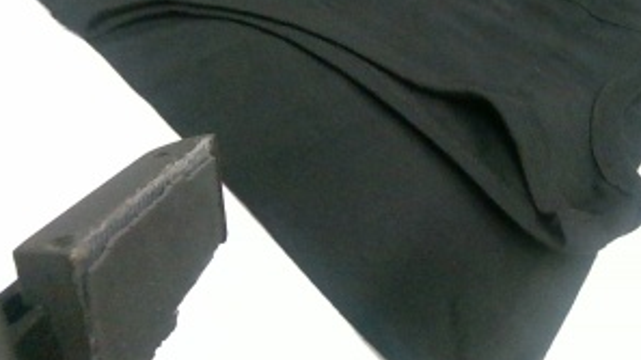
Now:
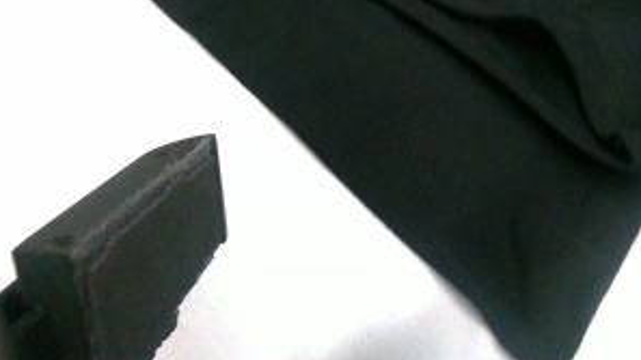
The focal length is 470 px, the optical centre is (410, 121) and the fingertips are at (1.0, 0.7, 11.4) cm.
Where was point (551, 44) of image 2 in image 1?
[497, 117]
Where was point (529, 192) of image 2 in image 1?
[470, 269]
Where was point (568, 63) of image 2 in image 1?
[512, 138]
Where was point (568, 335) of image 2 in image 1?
out of view
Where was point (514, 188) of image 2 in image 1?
[455, 264]
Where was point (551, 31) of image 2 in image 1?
[497, 104]
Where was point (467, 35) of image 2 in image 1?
[419, 106]
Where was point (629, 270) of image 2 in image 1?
[559, 348]
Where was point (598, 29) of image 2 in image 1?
[544, 101]
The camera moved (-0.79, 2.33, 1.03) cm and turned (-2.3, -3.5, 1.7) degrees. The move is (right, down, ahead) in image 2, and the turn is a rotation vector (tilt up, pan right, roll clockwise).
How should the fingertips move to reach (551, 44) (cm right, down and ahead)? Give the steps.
Match in image 1: (497, 117)
Lens distortion: small
Without the rotation = (497, 117) rotated by (2.3, 3.5, -1.7) degrees = (527, 95)
Parallax in y = 95 - 44 = 51 px
Pixels from centre = 95 - 121 = -26 px
Depth = (focal length * move down - pixels from centre * move ahead) / parallax = (470 * 2.33 - (-26) * 1.03) / 51 = (1095.1 - (-26.78)) / 51 = 1121.88 / 51 = 22.0 cm
Right of the camera = (x - centre x) * depth / focal length = (551 - 410) * 22.0 / 470 = 6.6 cm
Down from the camera = (y - centre y) * depth / focal length = (44 - 121) * 22.0 / 470 = -3.6 cm
Offset = (right, down, depth) - fingertips = (6.6, -3.6, 22.0) - (1.0, 0.7, 11.4) = (5.6, -4.3, 10.6) cm
Between the fingers? no
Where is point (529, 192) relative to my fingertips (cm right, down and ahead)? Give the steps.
Match in image 1: (470, 269)
Lens distortion: small
Without the rotation = (470, 269) rotated by (2.3, 3.5, -1.7) degrees = (503, 248)
Parallax in y = 248 - 192 = 56 px
Pixels from centre = 248 - 121 = 127 px
Depth = (focal length * move down - pixels from centre * move ahead) / parallax = (470 * 2.33 - 127 * 1.03) / 56 = (1095.1 - 130.81) / 56 = 964.29 / 56 = 17.2 cm
Right of the camera = (x - centre x) * depth / focal length = (529 - 410) * 17.2 / 470 = 4.4 cm
Down from the camera = (y - centre y) * depth / focal length = (192 - 121) * 17.2 / 470 = 2.6 cm
Offset = (right, down, depth) - fingertips = (4.4, 2.6, 17.2) - (1.0, 0.7, 11.4) = (3.4, 1.9, 5.8) cm
Between the fingers? no
